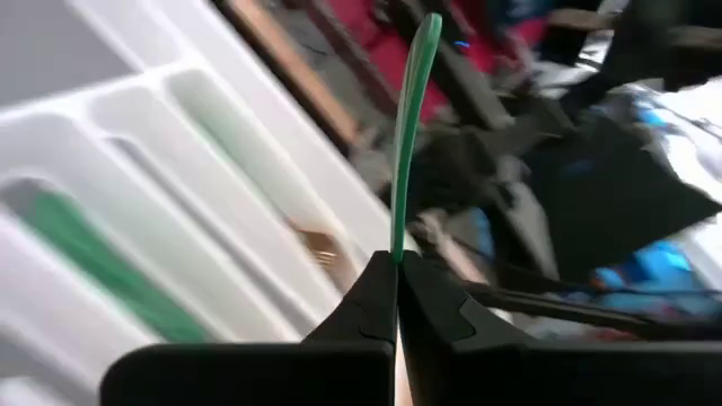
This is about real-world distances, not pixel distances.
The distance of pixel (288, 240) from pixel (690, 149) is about 4.764 m.
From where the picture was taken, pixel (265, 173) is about 0.305 m away.
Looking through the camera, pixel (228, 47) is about 0.310 m away.
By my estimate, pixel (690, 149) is 3.622 m from the camera.
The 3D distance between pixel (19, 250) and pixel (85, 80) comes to 0.149 m.
